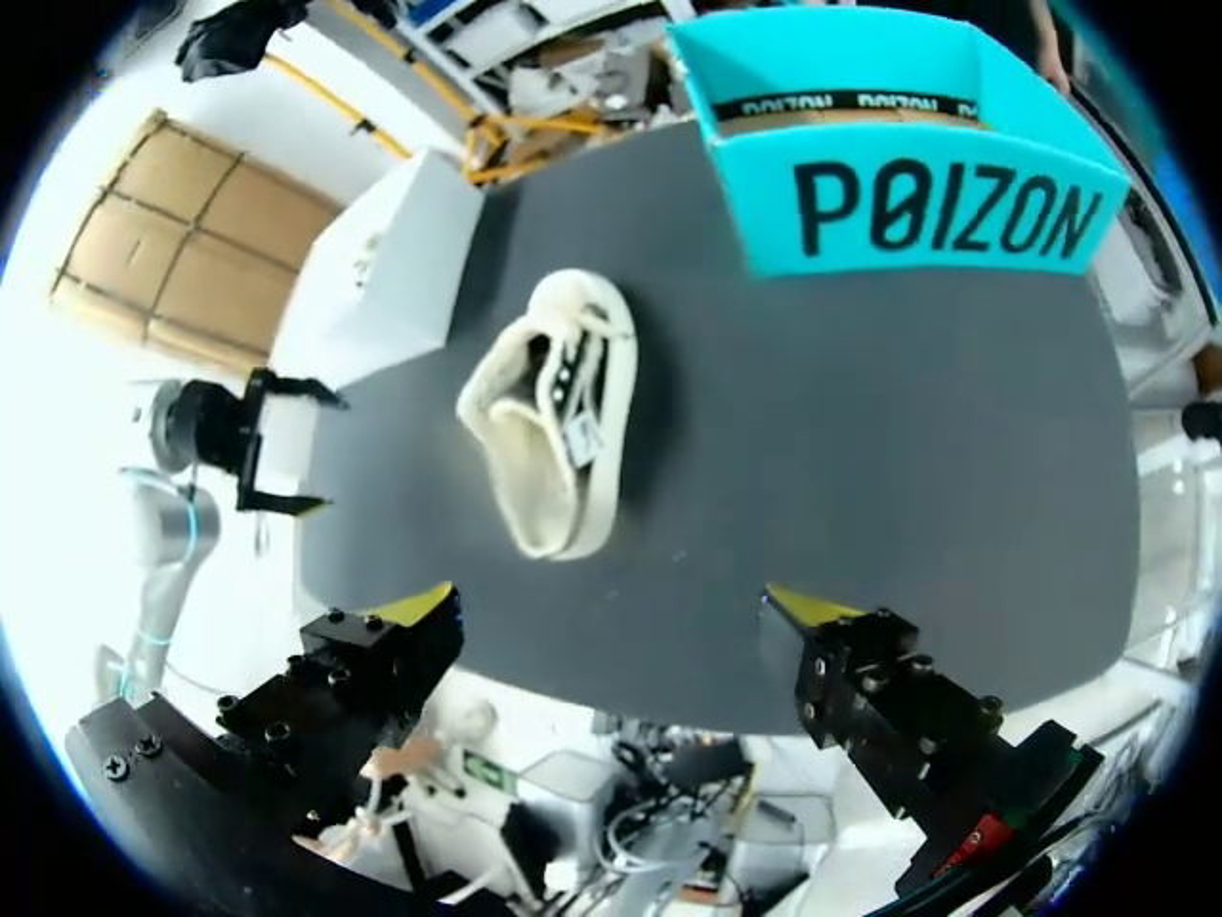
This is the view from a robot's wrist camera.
In a vertically flipped version of this photo, is the teal shoebox on the left or right?

right

Suppose the teal shoebox gets nudged to the left in the picture; would it end up more centred?

yes

